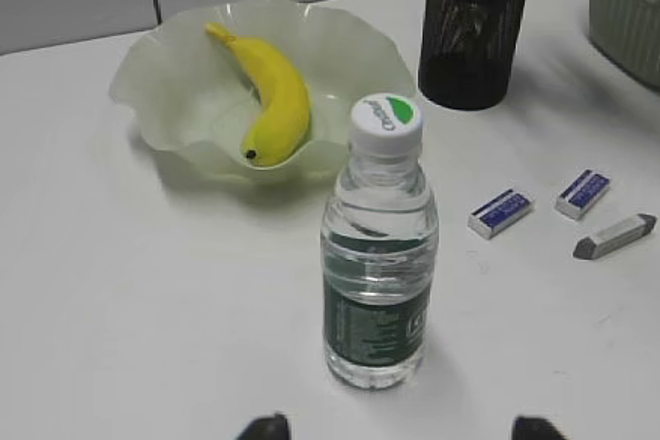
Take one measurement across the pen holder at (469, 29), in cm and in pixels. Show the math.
Physical size ≈ 7.4 cm
Edge pixels: (424, 25), (518, 33)
Apparent size = √((518 - 424)² + (33 - 25)²) = 94 px
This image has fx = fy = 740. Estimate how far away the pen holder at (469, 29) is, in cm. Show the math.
Depth = focal length × physical size / apparent size = 740 × 7.4 / 94 = 58.3 cm
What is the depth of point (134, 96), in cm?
53.4
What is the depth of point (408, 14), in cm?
72.2
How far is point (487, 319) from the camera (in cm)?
46.1
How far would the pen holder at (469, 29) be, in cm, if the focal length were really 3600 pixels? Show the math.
Depth = focal length × physical size / apparent size = 3600 × 7.4 / 94 = 283.4 cm
